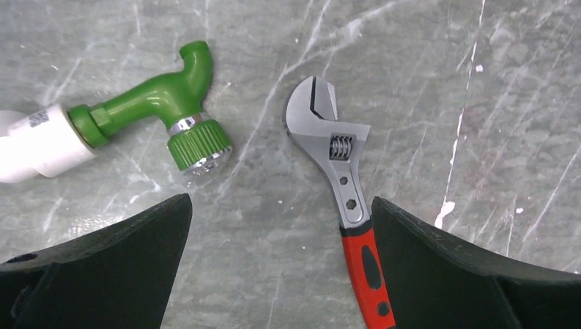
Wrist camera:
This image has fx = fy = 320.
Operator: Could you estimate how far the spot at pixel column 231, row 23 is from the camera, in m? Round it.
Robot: 0.23 m
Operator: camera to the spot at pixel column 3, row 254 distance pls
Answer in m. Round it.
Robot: 0.22 m
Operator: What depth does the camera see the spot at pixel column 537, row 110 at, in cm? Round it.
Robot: 29 cm
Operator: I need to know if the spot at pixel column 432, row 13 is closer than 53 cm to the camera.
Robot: yes
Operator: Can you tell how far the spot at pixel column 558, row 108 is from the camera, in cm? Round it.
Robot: 30 cm
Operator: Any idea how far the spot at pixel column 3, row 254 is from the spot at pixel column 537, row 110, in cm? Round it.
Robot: 45 cm
